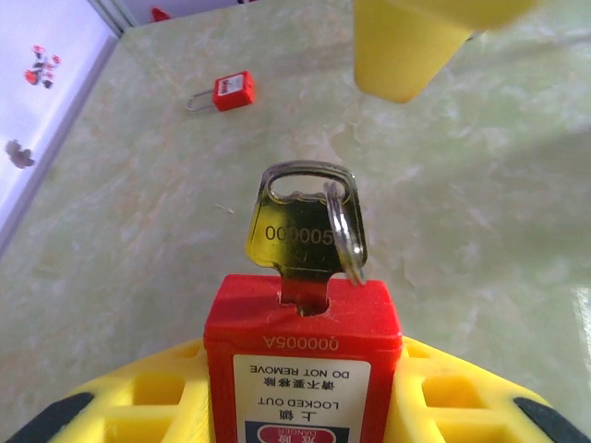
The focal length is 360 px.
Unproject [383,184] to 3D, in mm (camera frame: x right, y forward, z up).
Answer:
(82, 338, 35)

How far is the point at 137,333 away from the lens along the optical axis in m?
0.344

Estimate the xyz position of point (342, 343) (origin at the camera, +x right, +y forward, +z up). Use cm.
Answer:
(0.9, 6.8, -2.3)

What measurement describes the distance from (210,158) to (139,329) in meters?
0.200

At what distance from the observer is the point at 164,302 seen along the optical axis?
0.351 metres

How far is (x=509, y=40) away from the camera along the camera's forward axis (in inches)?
14.63

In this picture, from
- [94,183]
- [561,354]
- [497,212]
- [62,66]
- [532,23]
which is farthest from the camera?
[62,66]

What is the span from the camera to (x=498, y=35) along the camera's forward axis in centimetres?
37.9

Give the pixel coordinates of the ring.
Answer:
(344,236)

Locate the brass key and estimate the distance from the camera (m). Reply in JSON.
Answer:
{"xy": [296, 231], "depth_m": 0.076}

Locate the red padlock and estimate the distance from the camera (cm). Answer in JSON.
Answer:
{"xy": [302, 352], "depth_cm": 6.9}

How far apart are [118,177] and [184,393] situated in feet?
1.482

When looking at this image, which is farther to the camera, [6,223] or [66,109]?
[66,109]

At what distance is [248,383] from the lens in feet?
0.232

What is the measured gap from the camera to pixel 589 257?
260mm

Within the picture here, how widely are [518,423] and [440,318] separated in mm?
233

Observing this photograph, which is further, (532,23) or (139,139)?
(139,139)

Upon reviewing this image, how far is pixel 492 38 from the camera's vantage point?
380 mm

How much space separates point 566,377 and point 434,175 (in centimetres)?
17.8

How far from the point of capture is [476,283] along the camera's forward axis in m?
0.274
